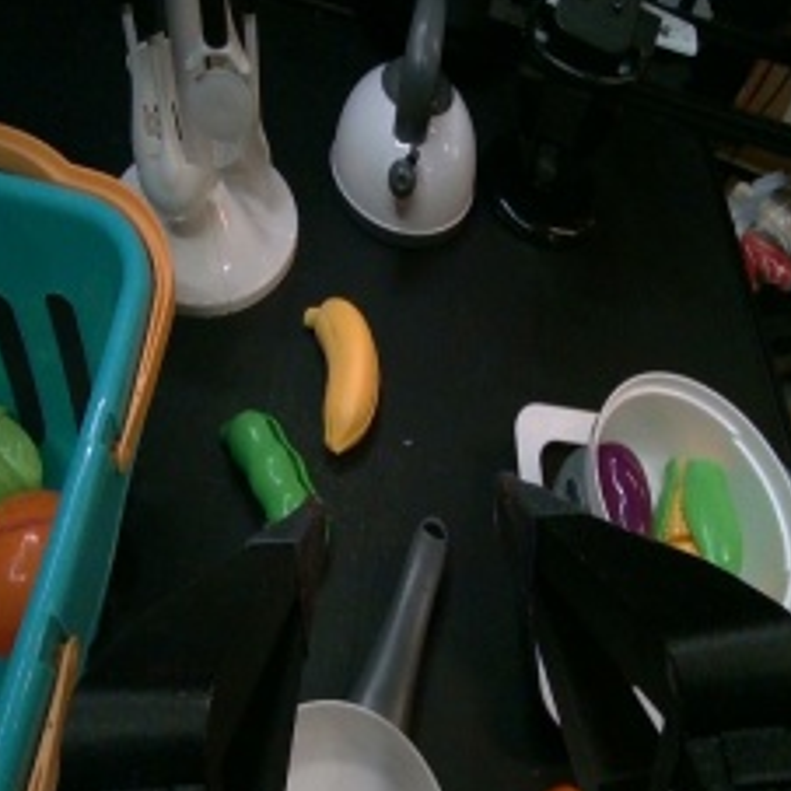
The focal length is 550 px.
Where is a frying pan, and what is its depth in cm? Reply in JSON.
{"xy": [372, 771], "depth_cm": 25.4}
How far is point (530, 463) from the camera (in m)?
0.33
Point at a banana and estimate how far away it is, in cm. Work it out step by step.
Location: (344, 369)
Opposite edges: (326, 377), (378, 368)
Span in the image = sqrt((378 - 326)^2 + (377 - 368)^2) = 53 px
Real span: about 3.0 cm
Distance = focal length * real span / span in the image = 550 * 3.0 / 53 = 31.1 cm
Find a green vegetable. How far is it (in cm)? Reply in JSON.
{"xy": [274, 463], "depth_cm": 28.4}
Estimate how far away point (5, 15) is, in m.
0.42
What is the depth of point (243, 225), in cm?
35.4
